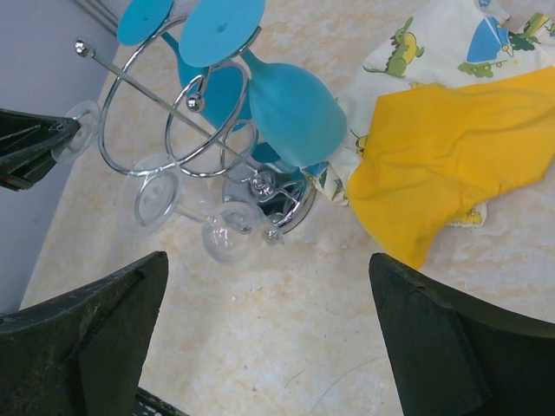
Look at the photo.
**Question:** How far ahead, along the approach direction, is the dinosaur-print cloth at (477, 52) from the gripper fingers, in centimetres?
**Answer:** 29.0 centimetres

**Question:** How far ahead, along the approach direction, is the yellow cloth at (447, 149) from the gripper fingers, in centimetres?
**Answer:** 20.7 centimetres

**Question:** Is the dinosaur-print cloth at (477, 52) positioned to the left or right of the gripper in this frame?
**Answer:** right

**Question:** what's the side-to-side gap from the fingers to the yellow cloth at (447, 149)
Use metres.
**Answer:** right: 0.190 metres

